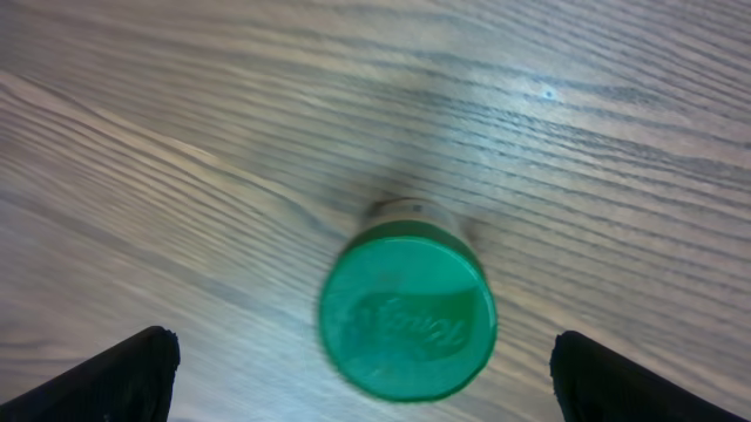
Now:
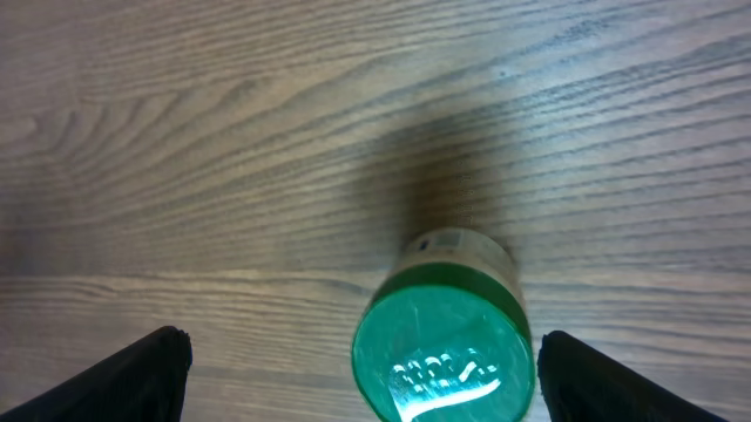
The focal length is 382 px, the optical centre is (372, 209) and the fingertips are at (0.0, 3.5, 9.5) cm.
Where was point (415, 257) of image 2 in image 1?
[413, 214]
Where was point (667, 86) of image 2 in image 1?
[660, 174]
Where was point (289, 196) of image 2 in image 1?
[291, 99]
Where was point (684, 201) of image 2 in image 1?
[623, 270]
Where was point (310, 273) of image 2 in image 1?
[272, 185]
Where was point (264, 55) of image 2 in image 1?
out of view
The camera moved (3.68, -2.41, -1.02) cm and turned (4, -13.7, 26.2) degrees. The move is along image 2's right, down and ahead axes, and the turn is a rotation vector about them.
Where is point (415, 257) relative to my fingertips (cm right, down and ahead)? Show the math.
In image 1: (413, 214)
Lens distortion: small
With the camera's turn undone = (413, 214) rotated by (-4, 13.7, -26.2) degrees = (511, 200)
Parallax in x = 511 - 415 = 96 px
Pixels from centre = 511 - 372 = 139 px
Depth = (focal length × move right - pixels from centre × move ahead) / parallax = (382 × 3.68 - 139 × (-1.02)) / 96 = (1405.76 - (-141.78)) / 96 = 1547.54 / 96 = 16.1 cm
Right of the camera = (x - centre x) × depth / focal length = (415 - 372) × 16.1 / 382 = 1.8 cm
Down from the camera = (y - centre y) × depth / focal length = (257 - 209) × 16.1 / 382 = 2.0 cm
Offset = (right, down, depth) - fingertips = (1.8, 2.0, 16.1) - (0.0, 3.5, 9.5) = (1.8, -1.5, 6.6) cm
Would closing now pinch that exact spot? no
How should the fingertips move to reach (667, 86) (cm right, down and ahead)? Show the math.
In image 1: (660, 174)
Lens distortion: small
With the camera's turn undone = (660, 174) rotated by (-4, 13.7, -26.2) degrees = (773, 21)
Parallax in x = 773 - 667 = 106 px
Pixels from centre = 773 - 372 = 401 px
Depth = (focal length × move right - pixels from centre × move ahead) / parallax = (382 × 3.68 - 401 × (-1.02)) / 106 = (1405.76 - (-409.02)) / 106 = 1814.78 / 106 = 17.1 cm
Right of the camera ≈ 13.4 cm
Down from the camera ≈ -5.6 cm
Offset = (right, down, depth) - fingertips = (13.4, -5.6, 17.1) - (0.0, 3.5, 9.5) = (13.4, -9.1, 7.6) cm
Would closing now pinch that exact spot? no
